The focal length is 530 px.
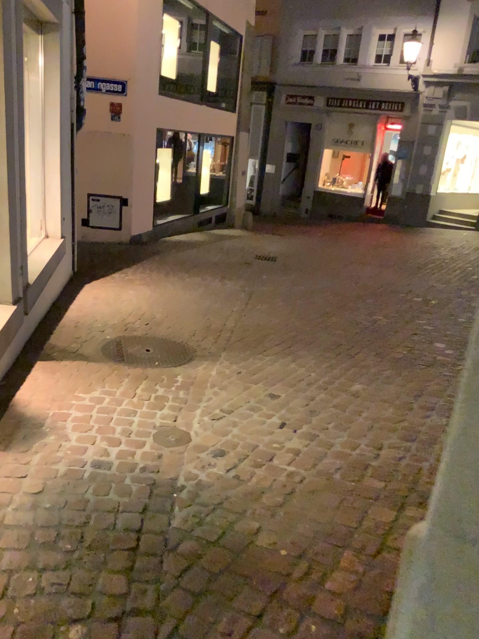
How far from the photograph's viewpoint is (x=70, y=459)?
2340 mm

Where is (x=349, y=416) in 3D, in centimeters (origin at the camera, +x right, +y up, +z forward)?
(61, -57, 291)

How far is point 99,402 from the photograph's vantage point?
293 cm

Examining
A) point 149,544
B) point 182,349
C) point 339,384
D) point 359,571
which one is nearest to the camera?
point 359,571

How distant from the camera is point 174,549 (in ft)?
6.10

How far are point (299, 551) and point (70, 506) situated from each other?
881 millimetres

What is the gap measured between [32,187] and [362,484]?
387cm

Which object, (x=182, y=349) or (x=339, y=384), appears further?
(x=182, y=349)

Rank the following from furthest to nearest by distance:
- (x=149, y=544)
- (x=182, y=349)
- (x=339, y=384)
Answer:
(x=182, y=349)
(x=339, y=384)
(x=149, y=544)

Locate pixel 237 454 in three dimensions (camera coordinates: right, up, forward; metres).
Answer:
(-0.01, -0.67, 2.51)

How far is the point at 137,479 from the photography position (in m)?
2.26

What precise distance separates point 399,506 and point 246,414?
1.04 metres

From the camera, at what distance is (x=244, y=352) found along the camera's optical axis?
3.95 m

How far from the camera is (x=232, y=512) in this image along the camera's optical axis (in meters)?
2.08

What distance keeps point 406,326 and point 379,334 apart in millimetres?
352

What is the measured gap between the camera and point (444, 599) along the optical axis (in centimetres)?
106

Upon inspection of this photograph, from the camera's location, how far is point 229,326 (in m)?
4.55

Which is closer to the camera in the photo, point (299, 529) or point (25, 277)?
point (299, 529)

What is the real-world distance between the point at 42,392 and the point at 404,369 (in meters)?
2.32

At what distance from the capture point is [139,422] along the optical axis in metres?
2.76

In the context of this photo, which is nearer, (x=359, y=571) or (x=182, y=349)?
(x=359, y=571)

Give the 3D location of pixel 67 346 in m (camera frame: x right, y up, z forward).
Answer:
(-1.21, -0.24, 3.73)

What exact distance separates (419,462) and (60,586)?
1.59 metres
